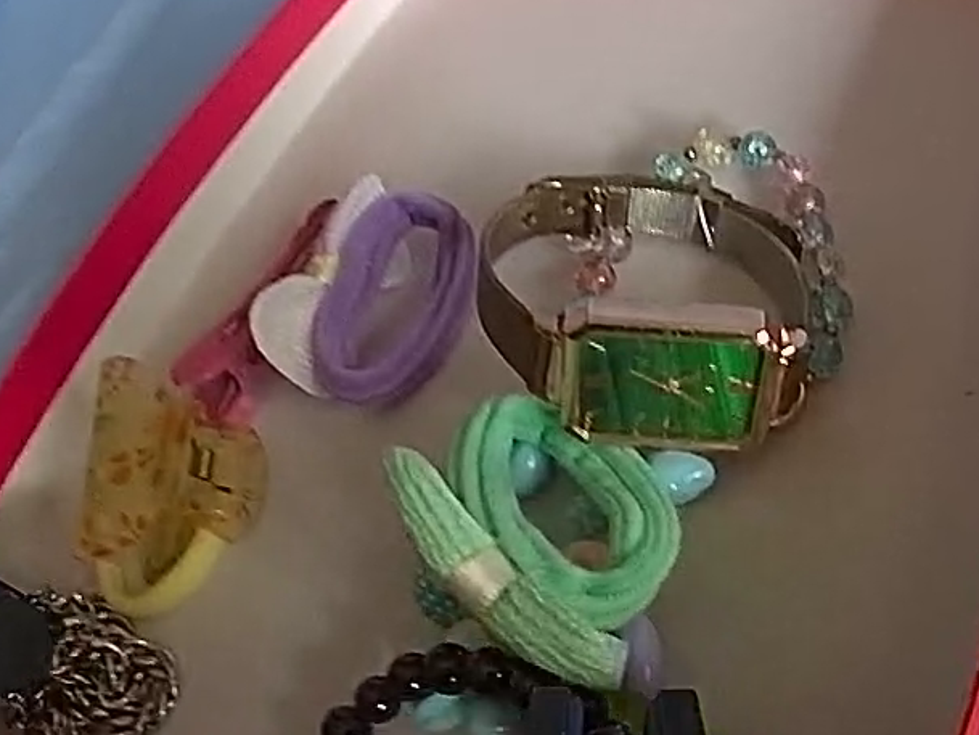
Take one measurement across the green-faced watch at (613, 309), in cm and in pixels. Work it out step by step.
Physical size ≈ 5.3 cm
Opposite edges: (476, 300), (800, 323)
Size in pixels = sqrt((800 - 476)^2 + (323 - 300)^2) = 325 px
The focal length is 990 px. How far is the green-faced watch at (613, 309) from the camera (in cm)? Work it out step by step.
Depth = focal length * physical size / size in pixels = 990 * 5.3 / 325 = 16.1 cm
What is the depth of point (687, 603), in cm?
14.9
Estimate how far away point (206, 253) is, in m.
0.243
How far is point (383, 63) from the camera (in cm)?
26.6
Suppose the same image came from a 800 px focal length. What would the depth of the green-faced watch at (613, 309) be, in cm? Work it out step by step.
Depth = focal length * physical size / size in pixels = 800 * 5.3 / 325 = 13.0 cm
